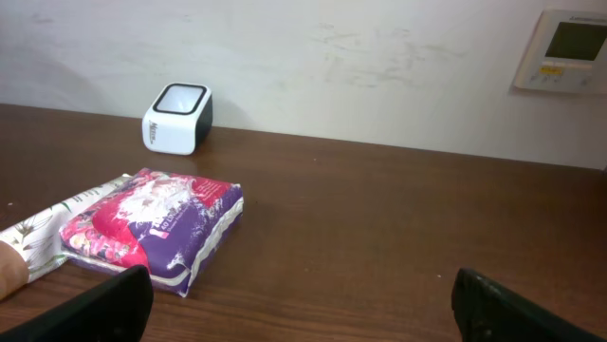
hey which is further back, point (114,286) or point (575,261)
point (575,261)

hey which is further back, point (588,207) or point (21,16)
point (21,16)

From this vantage point, how far off is point (477,188)? In mm, please.
503

Camera distance of point (511,54)? In mm, please.
527

Depth to point (410,62), please. In mm, please.
548

What distance separates point (21,16) from point (511,54)? In mm, please.
891

